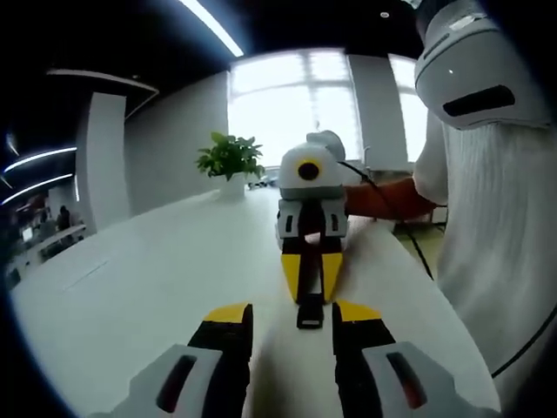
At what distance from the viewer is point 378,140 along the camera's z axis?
2.017 m

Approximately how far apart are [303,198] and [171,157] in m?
3.054

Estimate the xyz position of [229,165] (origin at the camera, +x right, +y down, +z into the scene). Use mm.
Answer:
(-284, -266, 864)

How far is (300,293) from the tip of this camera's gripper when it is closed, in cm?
5.5

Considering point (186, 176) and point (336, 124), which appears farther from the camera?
point (186, 176)

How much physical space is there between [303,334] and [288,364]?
0.101 feet

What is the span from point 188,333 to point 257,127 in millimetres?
2567

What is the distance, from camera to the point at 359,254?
0.244 metres

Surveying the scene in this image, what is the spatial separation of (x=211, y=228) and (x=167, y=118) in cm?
310.0

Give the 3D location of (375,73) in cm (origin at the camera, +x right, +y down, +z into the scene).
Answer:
(123.4, -200.6, 174.2)

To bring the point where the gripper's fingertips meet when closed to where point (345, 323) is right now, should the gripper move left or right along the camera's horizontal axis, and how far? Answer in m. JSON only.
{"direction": "right", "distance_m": 0.032}

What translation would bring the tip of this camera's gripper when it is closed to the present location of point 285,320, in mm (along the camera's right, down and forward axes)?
(2, 39, 21)

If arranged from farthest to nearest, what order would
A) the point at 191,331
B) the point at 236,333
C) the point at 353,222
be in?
1. the point at 353,222
2. the point at 191,331
3. the point at 236,333

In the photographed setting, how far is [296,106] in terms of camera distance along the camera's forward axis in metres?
2.147

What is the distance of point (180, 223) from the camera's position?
20.06 inches

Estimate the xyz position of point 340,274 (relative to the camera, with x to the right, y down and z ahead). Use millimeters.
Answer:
(64, 66, 205)

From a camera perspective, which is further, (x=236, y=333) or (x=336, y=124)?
(x=336, y=124)

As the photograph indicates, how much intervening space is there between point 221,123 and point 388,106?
2.318 m

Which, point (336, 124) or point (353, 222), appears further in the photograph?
point (336, 124)

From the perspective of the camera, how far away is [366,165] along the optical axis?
6.837 feet

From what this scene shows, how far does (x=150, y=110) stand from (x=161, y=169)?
1260 mm

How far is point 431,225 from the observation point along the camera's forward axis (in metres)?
2.195

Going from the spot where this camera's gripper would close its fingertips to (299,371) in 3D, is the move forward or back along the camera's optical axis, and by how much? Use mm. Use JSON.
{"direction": "back", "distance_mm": 31}

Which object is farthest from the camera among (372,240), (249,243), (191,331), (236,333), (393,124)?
(393,124)

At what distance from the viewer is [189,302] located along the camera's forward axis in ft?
0.550

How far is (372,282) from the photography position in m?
0.180

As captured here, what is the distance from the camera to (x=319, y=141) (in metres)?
0.215
